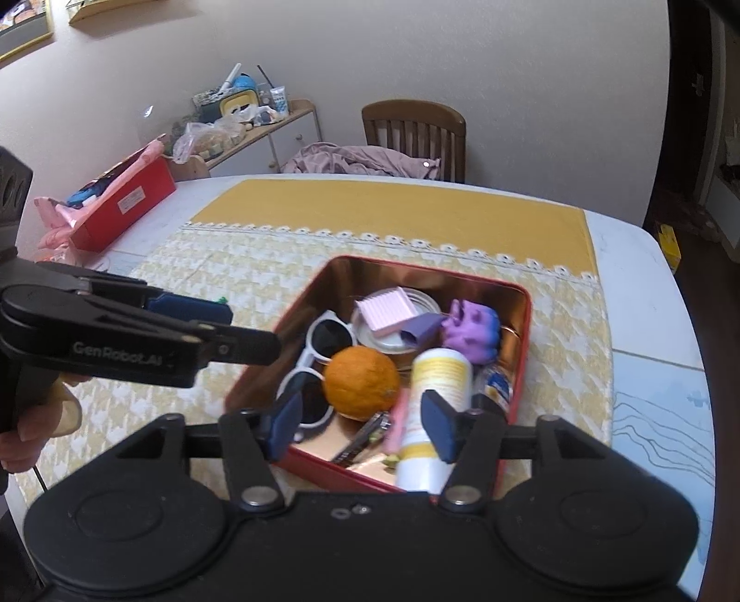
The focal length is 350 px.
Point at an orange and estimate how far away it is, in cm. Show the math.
Pixel: (360, 379)
Opposite edges: (324, 370), (397, 395)
Apparent size = √((397 - 324)² + (395 - 370)²) = 77 px
Real size ≈ 5.4 cm
Depth = focal length · real size / apparent size = 350 · 5.4 / 77 = 24.5 cm
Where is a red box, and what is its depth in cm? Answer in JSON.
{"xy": [152, 184], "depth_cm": 72.2}
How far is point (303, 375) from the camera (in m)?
0.270
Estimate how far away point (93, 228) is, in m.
0.597
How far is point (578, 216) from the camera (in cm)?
42.6
